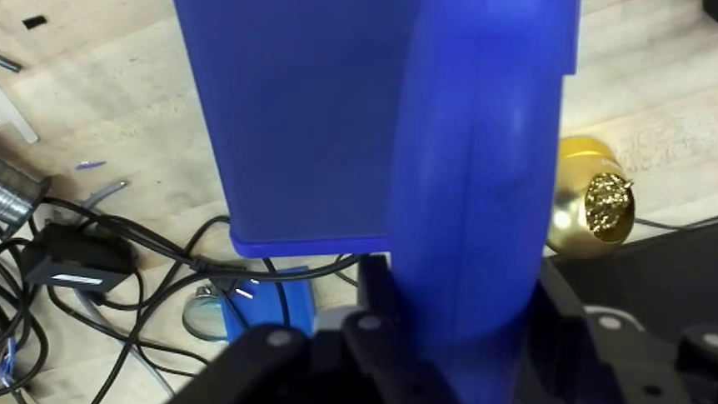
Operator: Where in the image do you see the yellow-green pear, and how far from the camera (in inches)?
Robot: I can't tell, because I don't see any yellow-green pear.
Operator: Depth to the gold tip cleaner near (x=583, y=199), please. (Unit: inches)
Robot: 15.9 in.
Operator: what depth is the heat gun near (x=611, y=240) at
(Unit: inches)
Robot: I can't spot any heat gun.
